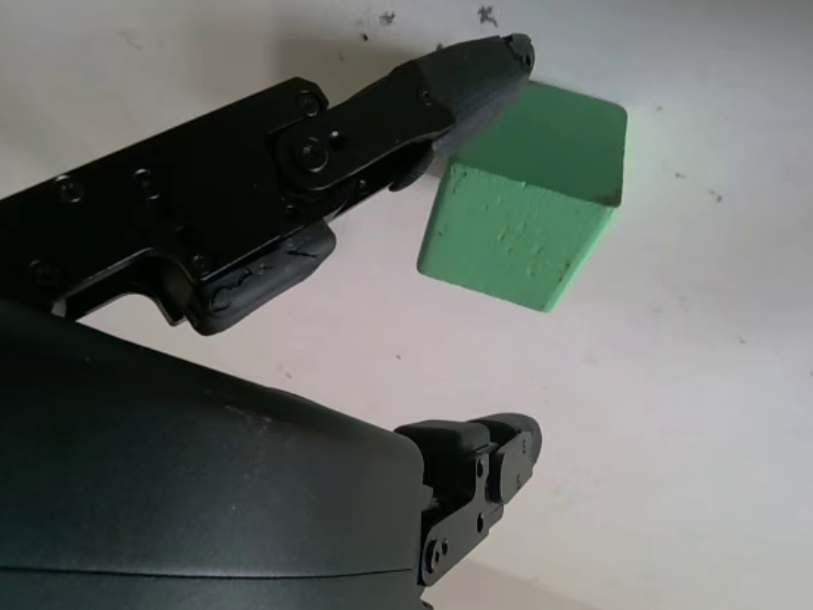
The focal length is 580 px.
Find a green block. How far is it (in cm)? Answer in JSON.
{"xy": [523, 196], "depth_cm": 15.8}
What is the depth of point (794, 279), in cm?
20.9
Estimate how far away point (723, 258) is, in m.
0.211
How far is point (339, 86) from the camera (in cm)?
20.2
